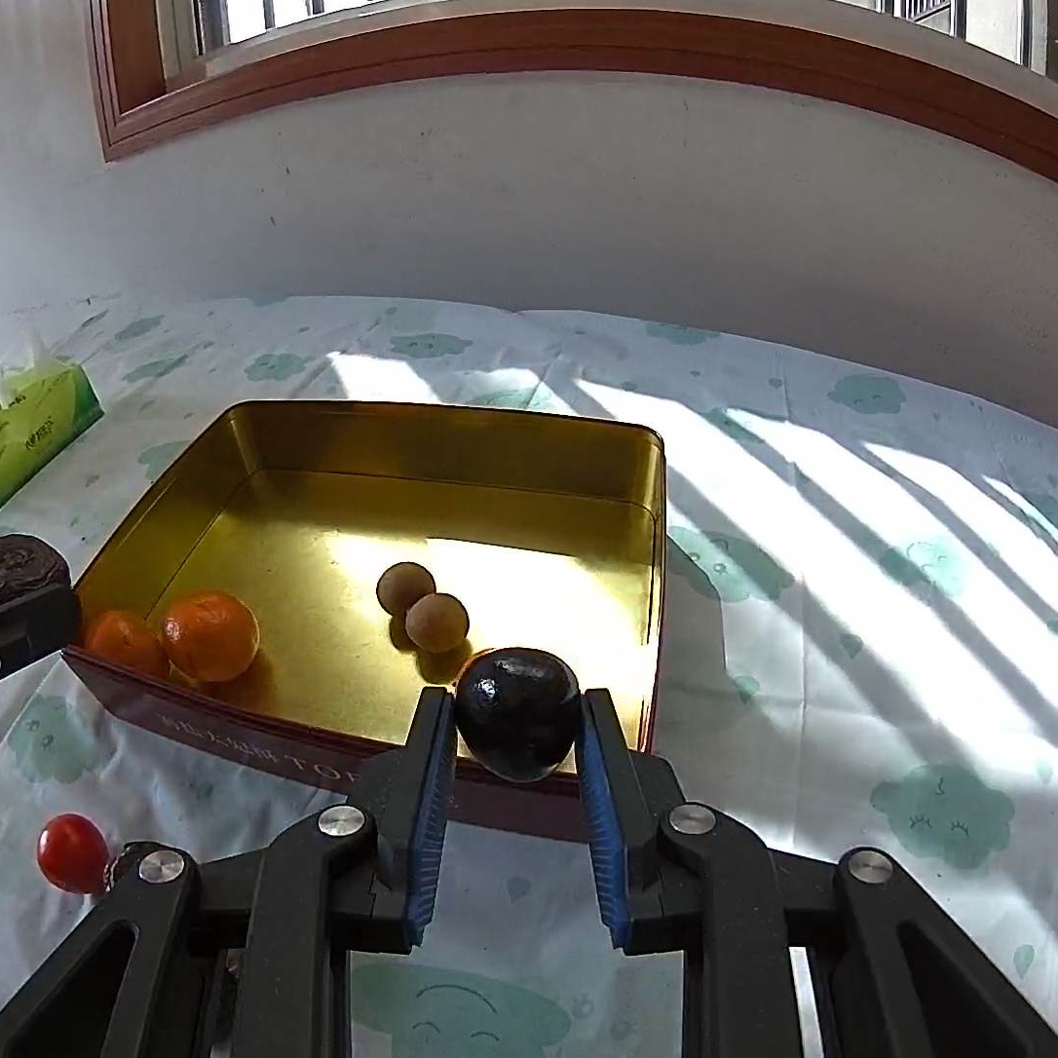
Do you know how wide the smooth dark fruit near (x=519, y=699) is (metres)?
0.024 metres or so.
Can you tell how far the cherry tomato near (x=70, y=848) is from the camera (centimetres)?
About 15.1 centimetres from the camera.
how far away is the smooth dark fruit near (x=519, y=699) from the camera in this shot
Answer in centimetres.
Estimated at 10.8 centimetres.
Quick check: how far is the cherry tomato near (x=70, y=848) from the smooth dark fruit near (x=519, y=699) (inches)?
Around 7.2 inches, point to point.
